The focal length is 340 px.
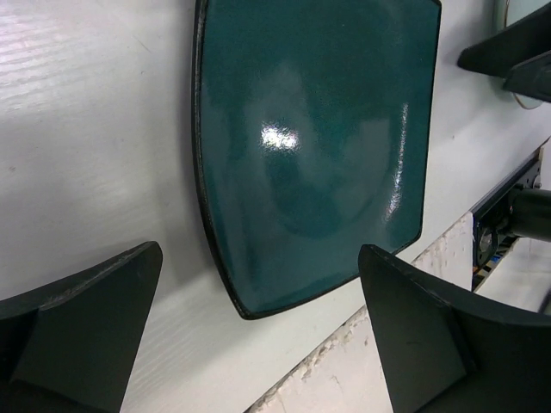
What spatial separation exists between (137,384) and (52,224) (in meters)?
0.090

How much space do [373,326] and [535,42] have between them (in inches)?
10.24

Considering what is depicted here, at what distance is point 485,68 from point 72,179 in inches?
11.80

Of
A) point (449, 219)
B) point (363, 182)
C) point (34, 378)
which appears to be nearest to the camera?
point (34, 378)

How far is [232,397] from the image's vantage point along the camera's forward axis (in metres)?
0.205

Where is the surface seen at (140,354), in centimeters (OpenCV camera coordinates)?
(-6.4, 6.9, 16.2)

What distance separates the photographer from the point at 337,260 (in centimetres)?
21.5

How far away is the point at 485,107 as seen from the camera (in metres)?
0.340

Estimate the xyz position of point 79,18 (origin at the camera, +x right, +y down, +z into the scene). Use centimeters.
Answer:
(-6.9, -6.9, 11.9)

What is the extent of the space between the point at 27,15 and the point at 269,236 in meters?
0.130

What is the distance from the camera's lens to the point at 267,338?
0.214 metres

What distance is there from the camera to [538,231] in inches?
15.59

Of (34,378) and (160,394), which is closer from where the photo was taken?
(34,378)

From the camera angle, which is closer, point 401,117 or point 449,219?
point 401,117

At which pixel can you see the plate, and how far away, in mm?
(310,146), 183 mm

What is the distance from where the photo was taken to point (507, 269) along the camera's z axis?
1.635ft

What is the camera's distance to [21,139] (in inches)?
4.58

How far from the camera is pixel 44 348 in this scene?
7.5 centimetres
